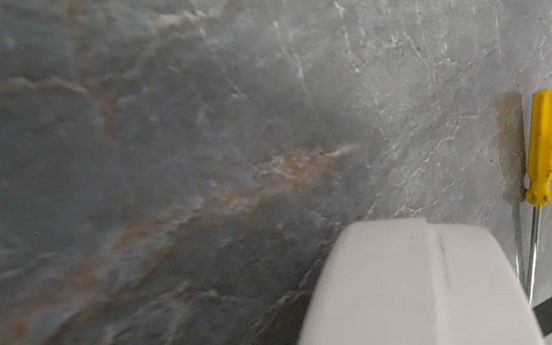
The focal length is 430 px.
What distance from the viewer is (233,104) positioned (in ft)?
0.360

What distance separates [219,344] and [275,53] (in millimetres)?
67

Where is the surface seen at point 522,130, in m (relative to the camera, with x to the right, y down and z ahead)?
(0.150, -0.027, 0.245)

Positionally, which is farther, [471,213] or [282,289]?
[471,213]

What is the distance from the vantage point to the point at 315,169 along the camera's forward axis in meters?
0.126

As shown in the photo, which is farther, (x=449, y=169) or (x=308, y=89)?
(x=449, y=169)

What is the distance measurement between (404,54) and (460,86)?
0.156 ft

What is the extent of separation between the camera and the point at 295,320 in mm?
122

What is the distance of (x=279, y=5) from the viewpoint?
11.9cm

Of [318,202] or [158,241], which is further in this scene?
[318,202]

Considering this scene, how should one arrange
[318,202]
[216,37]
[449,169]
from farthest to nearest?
[449,169]
[318,202]
[216,37]

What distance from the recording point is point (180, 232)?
3.97 inches

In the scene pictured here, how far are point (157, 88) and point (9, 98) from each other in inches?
0.91

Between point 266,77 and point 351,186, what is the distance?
4.1 cm

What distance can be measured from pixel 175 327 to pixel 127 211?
0.082 ft

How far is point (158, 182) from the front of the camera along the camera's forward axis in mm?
98

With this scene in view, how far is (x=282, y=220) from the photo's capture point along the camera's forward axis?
118 millimetres

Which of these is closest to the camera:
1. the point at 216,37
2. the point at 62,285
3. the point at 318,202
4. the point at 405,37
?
the point at 62,285

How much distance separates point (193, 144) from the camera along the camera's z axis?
4.06 inches

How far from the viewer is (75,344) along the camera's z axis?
0.088m

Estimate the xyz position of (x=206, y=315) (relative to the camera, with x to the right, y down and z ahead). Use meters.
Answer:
(-0.015, 0.030, 0.104)

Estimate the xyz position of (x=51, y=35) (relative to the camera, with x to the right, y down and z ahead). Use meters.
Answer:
(-0.033, -0.019, 0.088)

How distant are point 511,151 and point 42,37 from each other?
0.224 meters
